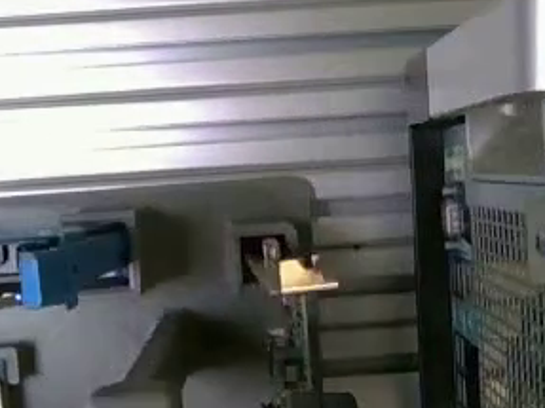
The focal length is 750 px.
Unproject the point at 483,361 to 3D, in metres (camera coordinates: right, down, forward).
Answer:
(0.086, 0.065, 0.307)

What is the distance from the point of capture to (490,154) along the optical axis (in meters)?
0.280

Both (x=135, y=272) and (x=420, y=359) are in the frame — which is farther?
(x=420, y=359)

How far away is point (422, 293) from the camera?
35.4 centimetres

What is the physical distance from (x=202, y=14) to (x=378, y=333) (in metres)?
0.179

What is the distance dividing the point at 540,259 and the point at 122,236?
171mm

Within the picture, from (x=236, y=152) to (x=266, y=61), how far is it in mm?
47

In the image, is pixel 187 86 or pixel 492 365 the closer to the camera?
pixel 492 365

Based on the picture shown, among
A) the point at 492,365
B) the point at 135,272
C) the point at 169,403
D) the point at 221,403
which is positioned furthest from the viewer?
the point at 221,403

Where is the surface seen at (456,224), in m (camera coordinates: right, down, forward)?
(0.081, 0.009, 0.331)

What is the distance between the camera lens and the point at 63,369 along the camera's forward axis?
360mm

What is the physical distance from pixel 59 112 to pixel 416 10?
0.595 feet

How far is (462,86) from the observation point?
260 millimetres

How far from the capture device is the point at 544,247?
21.5 cm

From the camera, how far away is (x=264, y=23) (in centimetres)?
36.5

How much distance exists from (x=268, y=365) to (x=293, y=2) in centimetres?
17.5

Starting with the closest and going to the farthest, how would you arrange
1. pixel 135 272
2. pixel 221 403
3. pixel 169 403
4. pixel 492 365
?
pixel 169 403
pixel 492 365
pixel 135 272
pixel 221 403

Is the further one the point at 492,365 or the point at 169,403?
the point at 492,365

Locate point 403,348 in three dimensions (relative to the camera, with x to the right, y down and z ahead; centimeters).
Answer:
(6.5, 7.2, 37.2)

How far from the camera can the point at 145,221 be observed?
14.13 inches

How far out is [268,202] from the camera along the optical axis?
0.361 meters

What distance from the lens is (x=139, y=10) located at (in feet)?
1.192

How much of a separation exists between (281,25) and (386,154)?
0.266 ft
